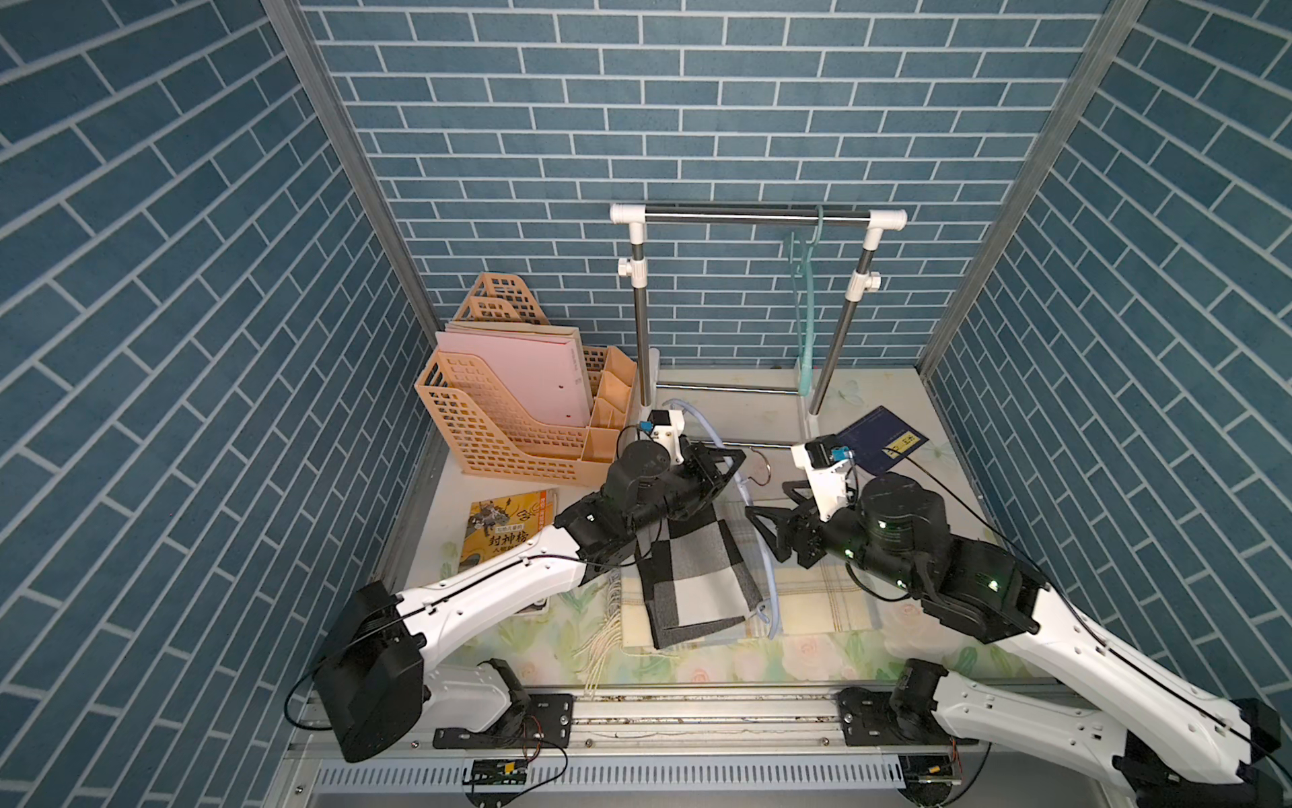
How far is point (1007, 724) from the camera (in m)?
0.569
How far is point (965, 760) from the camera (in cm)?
72.4
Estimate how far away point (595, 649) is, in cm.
81.8
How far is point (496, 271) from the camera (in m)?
1.042
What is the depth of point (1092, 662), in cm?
42.4
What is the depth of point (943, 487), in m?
0.602
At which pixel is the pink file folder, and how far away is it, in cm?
(546, 380), 92.3 cm
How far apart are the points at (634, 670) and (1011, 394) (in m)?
0.869
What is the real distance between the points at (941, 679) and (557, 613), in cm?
59.2
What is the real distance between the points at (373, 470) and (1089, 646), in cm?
106.8
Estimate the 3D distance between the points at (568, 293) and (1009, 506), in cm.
101.1
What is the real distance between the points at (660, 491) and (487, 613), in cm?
21.7
